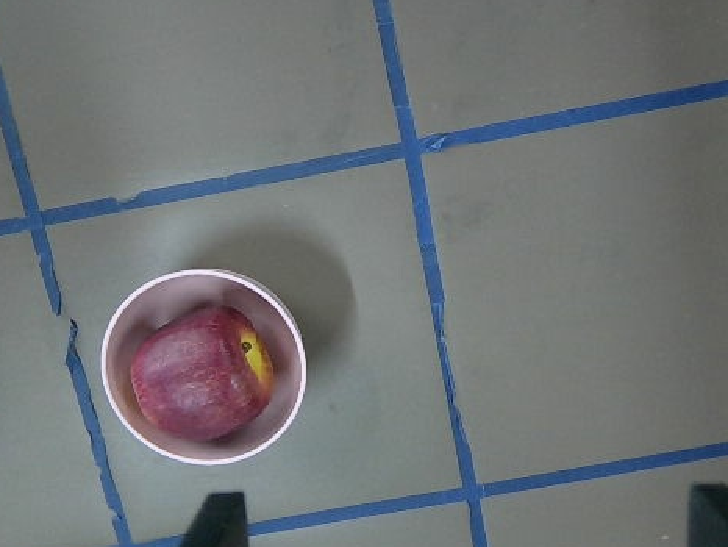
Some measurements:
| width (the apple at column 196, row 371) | 8 centimeters |
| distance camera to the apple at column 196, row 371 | 42 centimeters |
